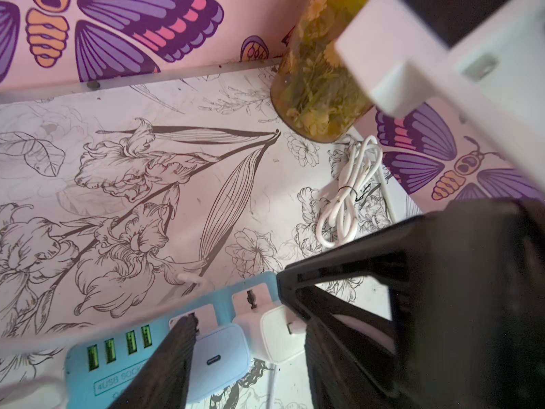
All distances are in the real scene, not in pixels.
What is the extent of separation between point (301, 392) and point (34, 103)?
0.366m

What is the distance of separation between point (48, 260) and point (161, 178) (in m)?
0.112

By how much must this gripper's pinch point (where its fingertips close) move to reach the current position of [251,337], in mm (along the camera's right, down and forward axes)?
(-5, 27, 44)

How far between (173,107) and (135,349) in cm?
24.6

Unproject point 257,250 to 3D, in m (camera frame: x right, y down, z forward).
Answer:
(-0.018, 0.046, 0.248)

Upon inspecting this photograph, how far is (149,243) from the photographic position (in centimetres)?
20.4

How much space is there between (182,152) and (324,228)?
196 mm

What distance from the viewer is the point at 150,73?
306 millimetres

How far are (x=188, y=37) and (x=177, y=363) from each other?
36.4cm

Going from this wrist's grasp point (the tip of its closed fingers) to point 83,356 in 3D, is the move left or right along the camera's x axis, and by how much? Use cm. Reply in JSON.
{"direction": "left", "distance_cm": 11.0}

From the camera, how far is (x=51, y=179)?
0.188 m

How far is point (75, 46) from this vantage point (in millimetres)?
229

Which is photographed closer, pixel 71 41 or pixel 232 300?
pixel 232 300

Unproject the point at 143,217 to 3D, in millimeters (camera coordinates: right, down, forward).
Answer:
(-124, 11, 210)

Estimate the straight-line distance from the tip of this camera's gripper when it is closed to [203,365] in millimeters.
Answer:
55

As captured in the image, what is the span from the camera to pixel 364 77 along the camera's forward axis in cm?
7.6

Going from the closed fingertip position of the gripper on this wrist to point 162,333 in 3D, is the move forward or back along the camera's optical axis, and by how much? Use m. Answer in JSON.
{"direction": "forward", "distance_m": 0.061}

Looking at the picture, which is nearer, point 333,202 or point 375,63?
point 375,63

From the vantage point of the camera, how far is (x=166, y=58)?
0.307m

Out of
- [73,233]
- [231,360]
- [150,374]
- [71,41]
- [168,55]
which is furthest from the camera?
[168,55]

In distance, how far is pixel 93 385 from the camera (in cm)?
13.1

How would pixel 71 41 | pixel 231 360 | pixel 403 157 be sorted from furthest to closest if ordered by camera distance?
pixel 403 157
pixel 71 41
pixel 231 360

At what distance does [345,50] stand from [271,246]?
0.204 metres

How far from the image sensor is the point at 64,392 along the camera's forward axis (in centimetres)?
14.4

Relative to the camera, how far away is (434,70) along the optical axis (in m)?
0.065

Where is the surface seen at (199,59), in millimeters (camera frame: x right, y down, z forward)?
(-115, -210, 342)

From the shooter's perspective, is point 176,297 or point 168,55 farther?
point 168,55
